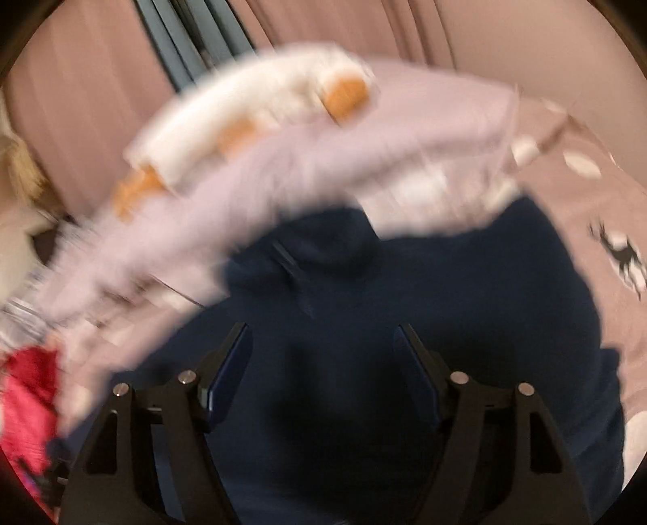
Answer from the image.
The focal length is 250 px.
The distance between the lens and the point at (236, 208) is 0.259 metres.
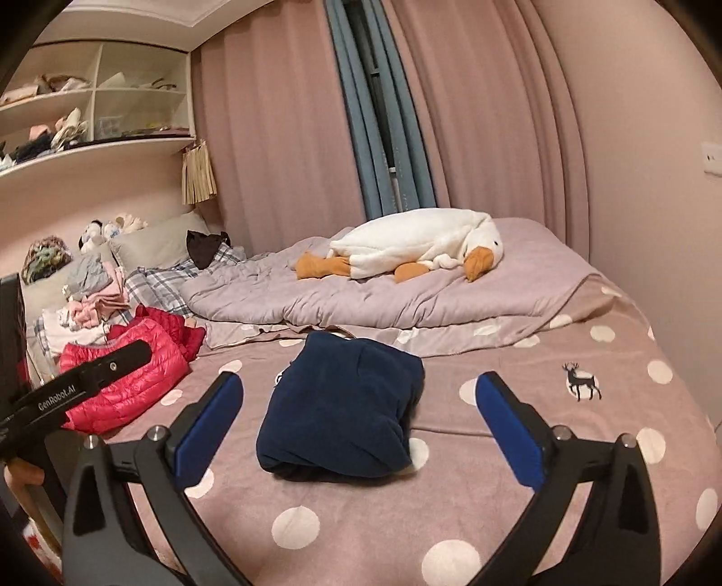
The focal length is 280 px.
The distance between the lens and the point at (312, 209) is 1.541 metres.
